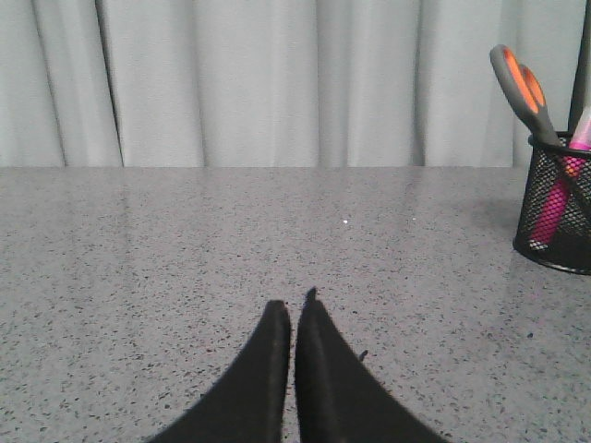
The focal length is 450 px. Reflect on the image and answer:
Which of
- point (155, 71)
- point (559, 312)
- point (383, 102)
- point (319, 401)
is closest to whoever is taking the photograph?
point (319, 401)

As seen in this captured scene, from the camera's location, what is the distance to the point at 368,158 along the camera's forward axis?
0.638 metres

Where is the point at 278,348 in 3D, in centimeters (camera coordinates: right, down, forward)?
(-0.3, 2.8, 8.7)

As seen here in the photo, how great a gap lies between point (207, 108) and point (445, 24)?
33.0cm

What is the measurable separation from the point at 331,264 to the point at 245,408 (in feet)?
0.981

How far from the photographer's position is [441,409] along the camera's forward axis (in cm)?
22.5

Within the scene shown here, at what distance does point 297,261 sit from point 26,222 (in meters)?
0.264

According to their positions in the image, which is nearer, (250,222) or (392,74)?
(250,222)

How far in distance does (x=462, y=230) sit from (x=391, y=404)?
1.286ft

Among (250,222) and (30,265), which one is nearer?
(30,265)

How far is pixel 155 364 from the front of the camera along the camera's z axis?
25.1cm

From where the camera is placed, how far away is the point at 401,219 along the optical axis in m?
0.459

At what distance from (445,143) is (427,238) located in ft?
0.902

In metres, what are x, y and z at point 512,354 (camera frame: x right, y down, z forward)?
(0.125, 0.087, 0.265)

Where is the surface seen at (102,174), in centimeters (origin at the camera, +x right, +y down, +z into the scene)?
(-24.3, -3.5, 57.4)

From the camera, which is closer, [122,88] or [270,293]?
[270,293]

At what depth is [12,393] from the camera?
22.9cm

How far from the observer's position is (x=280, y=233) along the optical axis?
419 mm

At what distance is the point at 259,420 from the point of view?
65mm

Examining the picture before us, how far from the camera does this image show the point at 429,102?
631mm

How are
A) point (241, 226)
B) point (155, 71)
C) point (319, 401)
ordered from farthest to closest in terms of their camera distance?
point (155, 71) > point (241, 226) > point (319, 401)

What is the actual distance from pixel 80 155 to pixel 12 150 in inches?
3.18

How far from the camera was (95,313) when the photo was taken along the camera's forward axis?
0.295 metres
